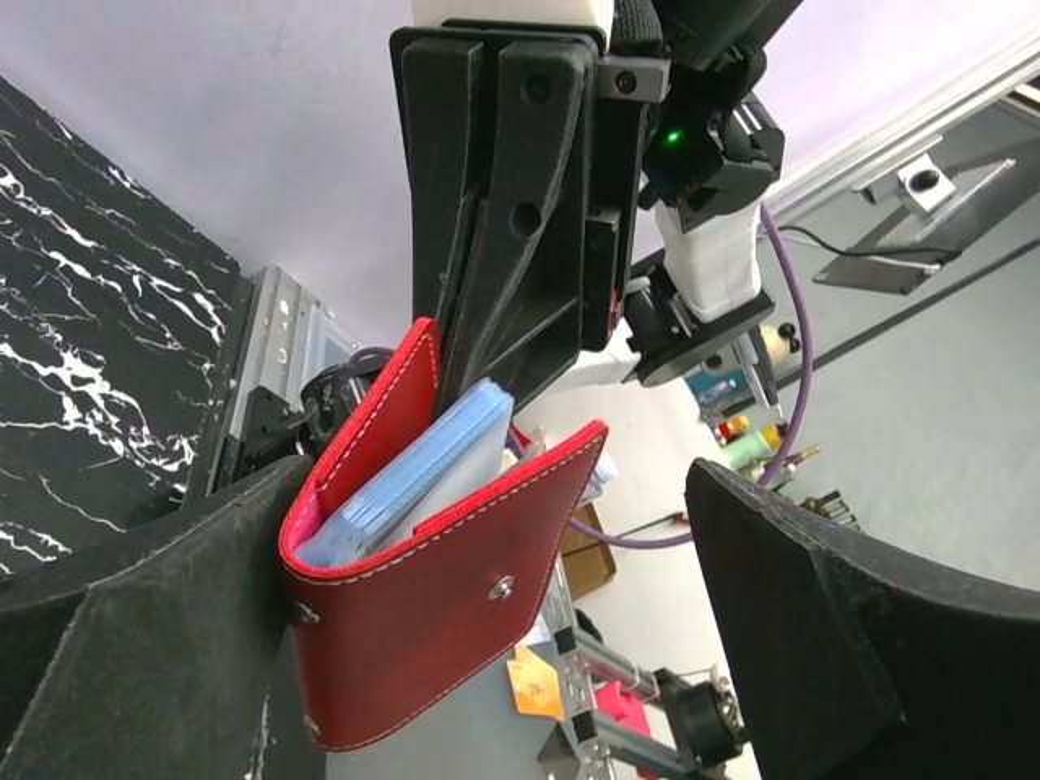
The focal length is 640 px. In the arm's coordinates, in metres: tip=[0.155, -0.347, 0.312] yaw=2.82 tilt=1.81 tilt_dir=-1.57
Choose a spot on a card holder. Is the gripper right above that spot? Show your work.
Card holder: pixel (395, 626)
Going straight down, the gripper lands at: (488, 480)
Error right in the image ≈ 0.001 m
Error up in the image ≈ -0.031 m
Image right, in the arm's axes = (cos(yaw), sin(yaw)) = (cos(2.82), sin(2.82)) = (-0.949, 0.316)
Image up, in the arm's axes = (-sin(yaw), cos(yaw)) = (-0.316, -0.949)
Move = error right * image right + error up * image up = 0.001 * (-0.949, 0.316) + (-0.031) * (-0.316, -0.949) = (0.009, 0.030) m
Goal = tip + move = (0.155, -0.347) + (0.009, 0.030) = (0.164, -0.317) m
Distance to move = sqrt(0.009^2 + 0.030^2) = 0.031 m
Lined up (within 0.02 m)? 0.031 >= 0.02, so no
